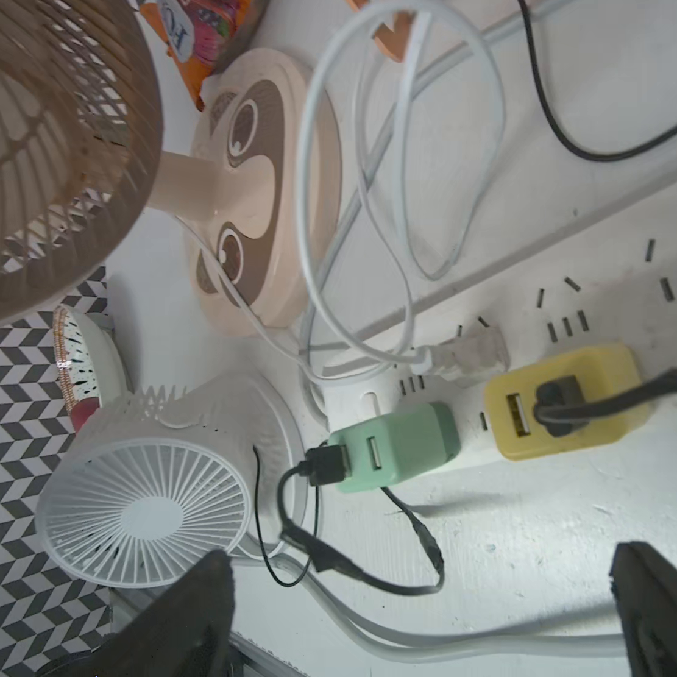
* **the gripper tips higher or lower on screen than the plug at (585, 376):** lower
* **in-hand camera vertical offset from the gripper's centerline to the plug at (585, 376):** up by 0.011 m
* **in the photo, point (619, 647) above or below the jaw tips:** below
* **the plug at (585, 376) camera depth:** 0.136 m
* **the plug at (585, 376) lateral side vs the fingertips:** right
